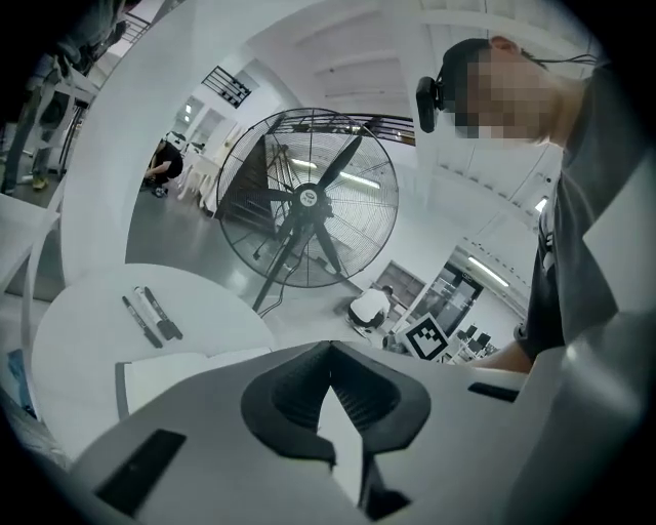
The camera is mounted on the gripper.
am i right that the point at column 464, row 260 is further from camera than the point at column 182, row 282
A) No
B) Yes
B)

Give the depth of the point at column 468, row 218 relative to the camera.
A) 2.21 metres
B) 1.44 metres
A)

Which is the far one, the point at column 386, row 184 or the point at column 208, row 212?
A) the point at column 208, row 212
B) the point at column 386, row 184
A)

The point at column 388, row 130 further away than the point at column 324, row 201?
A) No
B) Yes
B)

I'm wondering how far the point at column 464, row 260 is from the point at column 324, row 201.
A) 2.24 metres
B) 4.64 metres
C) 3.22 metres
B)

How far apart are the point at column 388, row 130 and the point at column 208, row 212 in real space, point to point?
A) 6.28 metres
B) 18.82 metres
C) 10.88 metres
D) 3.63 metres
D)

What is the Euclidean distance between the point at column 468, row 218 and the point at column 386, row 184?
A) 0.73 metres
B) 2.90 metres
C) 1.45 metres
B)

